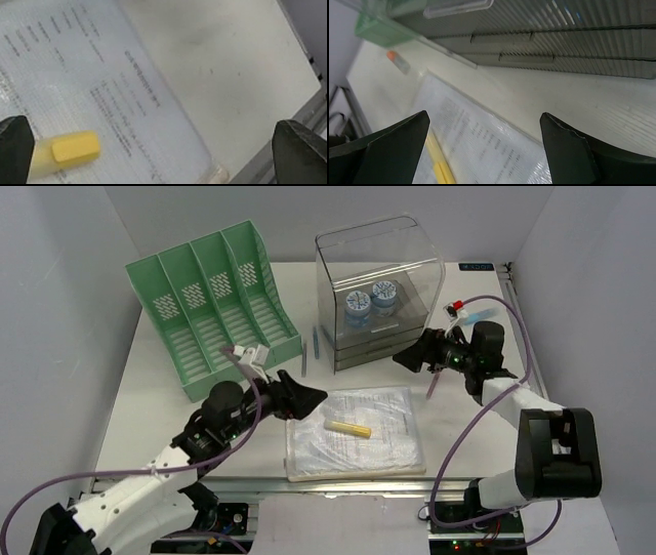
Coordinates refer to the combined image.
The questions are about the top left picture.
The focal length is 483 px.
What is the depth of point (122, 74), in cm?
43.1
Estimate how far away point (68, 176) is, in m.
0.356
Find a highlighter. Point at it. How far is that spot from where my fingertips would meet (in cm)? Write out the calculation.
Where the fingertips would meet: at (150, 130), depth ≈ 14.9 cm
Highlighter: at (60, 151), depth ≈ 34.0 cm
Ahead = object depth − fingertip depth = 34.0 − 14.9 = 19.1 cm
Right of the fingertips ≈ -7.0 cm
Down from the fingertips ≈ 3.7 cm
Distance = √(ahead² + right² + down²) = √(19.1² + (-7.0)² + 3.7²) = 20.7 cm
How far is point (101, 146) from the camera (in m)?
0.387
